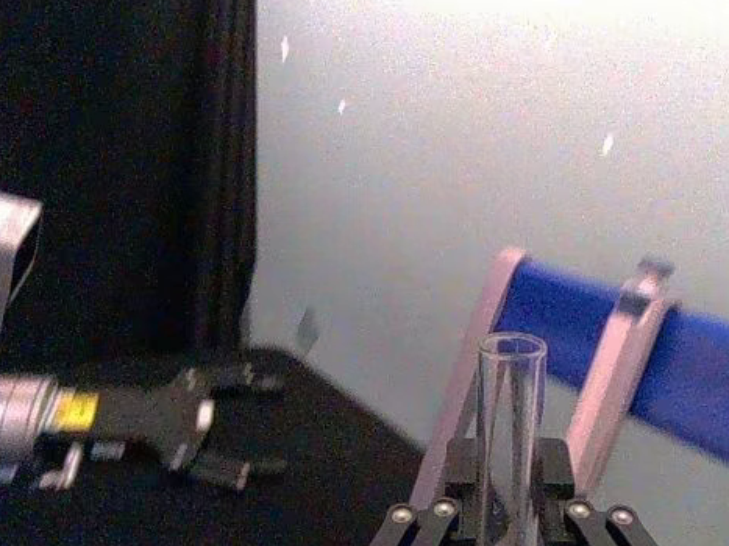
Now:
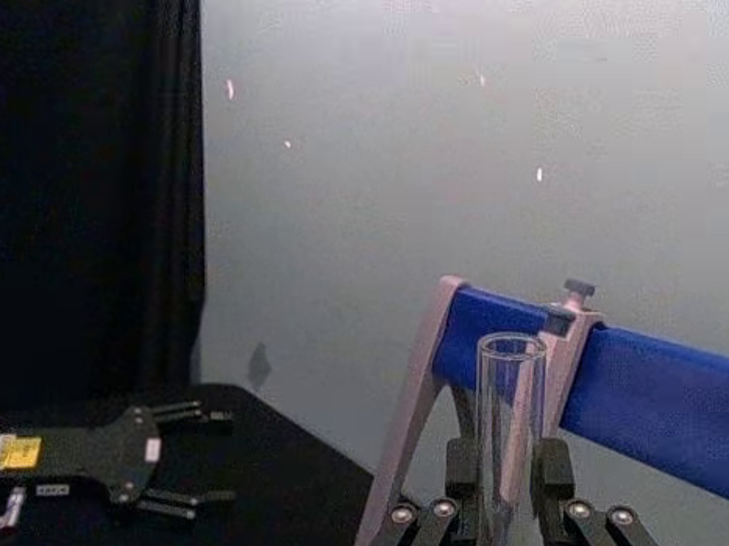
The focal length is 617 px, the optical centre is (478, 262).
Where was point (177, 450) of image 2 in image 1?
[228, 414]
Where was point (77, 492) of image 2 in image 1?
[131, 453]
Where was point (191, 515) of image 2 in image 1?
[242, 483]
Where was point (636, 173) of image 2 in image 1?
[714, 144]
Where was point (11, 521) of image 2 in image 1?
[68, 481]
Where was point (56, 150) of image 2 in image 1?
[114, 112]
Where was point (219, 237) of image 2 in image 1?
[270, 202]
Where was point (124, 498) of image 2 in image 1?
[176, 462]
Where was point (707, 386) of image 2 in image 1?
out of view
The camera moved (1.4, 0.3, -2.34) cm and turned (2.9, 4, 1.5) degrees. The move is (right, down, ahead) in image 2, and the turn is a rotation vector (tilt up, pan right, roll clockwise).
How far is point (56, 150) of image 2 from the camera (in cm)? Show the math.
Same point in image 1: (114, 112)
Lens distortion: small
With the camera's turn undone = (114, 112) rotated by (-2.9, -4, -1.5) degrees = (54, 149)
Shift in x = 54 - 56 = -2 px, too small to triangulate
Depth by eye: about 90.5 cm
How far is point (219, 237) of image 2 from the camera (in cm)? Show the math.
Same point in image 1: (270, 202)
Lens distortion: small
With the camera's turn undone = (270, 202) rotated by (-2.9, -4, -1.5) degrees = (220, 238)
Shift in x = 220 - 219 = 1 px, too small to triangulate
Depth by eye: about 100.2 cm
